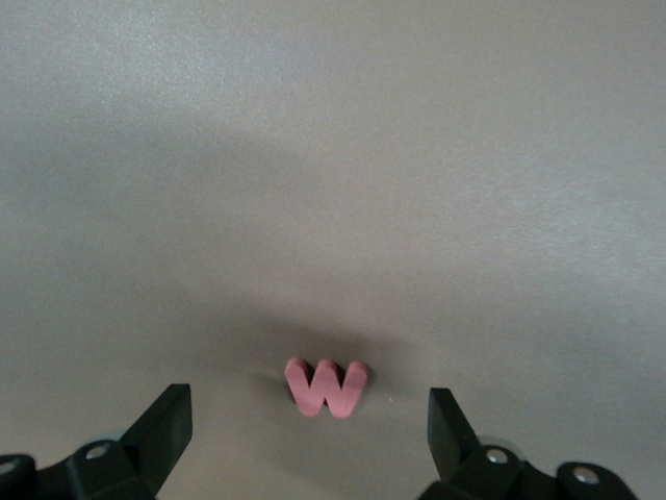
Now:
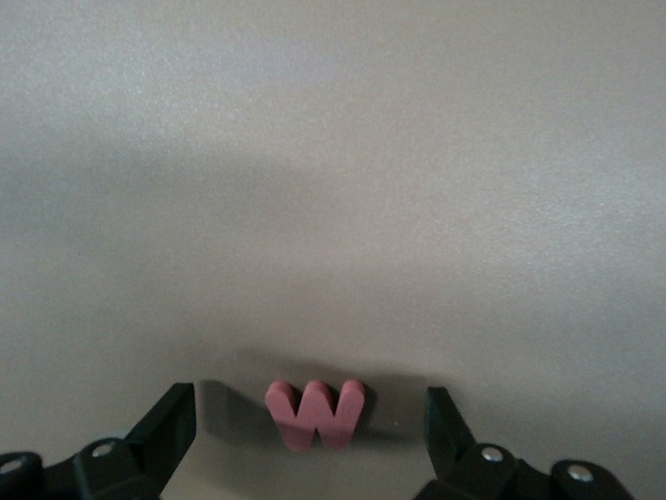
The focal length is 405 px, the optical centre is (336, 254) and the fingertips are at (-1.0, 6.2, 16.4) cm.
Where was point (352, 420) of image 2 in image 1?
[356, 393]
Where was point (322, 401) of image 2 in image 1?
[331, 377]
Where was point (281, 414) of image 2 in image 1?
[297, 385]
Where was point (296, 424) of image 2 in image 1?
[309, 394]
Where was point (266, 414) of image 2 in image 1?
[283, 383]
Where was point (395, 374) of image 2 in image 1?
[396, 358]
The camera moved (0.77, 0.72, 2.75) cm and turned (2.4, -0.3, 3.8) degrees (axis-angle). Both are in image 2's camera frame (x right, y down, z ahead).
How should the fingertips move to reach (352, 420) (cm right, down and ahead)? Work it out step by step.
In image 1: (356, 393)
Lens distortion: small
Corrected for the turn = (356, 393) rotated by (-2.4, 0.3, -3.8) degrees = (368, 411)
Disparity in x = 368 − 352 = 16 px
Pixels from centre = 368 − 336 = 32 px
Depth = (focal length × move right − pixels from centre × move ahead) ÷ disparity = (405 × 0.77 − 32 × 2.75) ÷ 16 = (311.85 − 88) ÷ 16 = 223.85 ÷ 16 = 14.0 cm
Right of the camera = (x − centre x) × depth ÷ focal length = (352 − 336) × 14.0 ÷ 405 = 0.6 cm
Down from the camera = (y − centre y) × depth ÷ focal length = (420 − 254) × 14.0 ÷ 405 = 5.7 cm
From the fingertips = (right, down, depth) − fingertips = (0.6, 5.7, 14.0) − (-1.0, 6.2, 16.4) = (1.6, -0.5, -2.4) cm
If I closed now, would that point be between the fingertips? yes
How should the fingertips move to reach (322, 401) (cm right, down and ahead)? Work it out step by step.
In image 1: (331, 377)
Lens distortion: small
Corrected for the turn = (331, 377) rotated by (-2.4, 0.3, -3.8) degrees = (342, 396)
Disparity in x = 342 − 322 = 20 px
Pixels from centre = 342 − 336 = 6 px
Depth = (focal length × move right − pixels from centre × move ahead) ÷ disparity = (405 × 0.77 − 6 × 2.75) ÷ 20 = (311.85 − 16.5) ÷ 20 = 295.35 ÷ 20 = 14.8 cm
Right of the camera = (x − centre x) × depth ÷ focal length = (322 − 336) × 14.8 ÷ 405 = -0.5 cm
Down from the camera = (y − centre y) × depth ÷ focal length = (401 − 254) × 14.8 ÷ 405 = 5.4 cm
From the fingertips = (right, down, depth) − fingertips = (-0.5, 5.4, 14.8) − (-1.0, 6.2, 16.4) = (0.5, -0.8, -1.6) cm
If I closed now, would that point be between the fingertips? yes
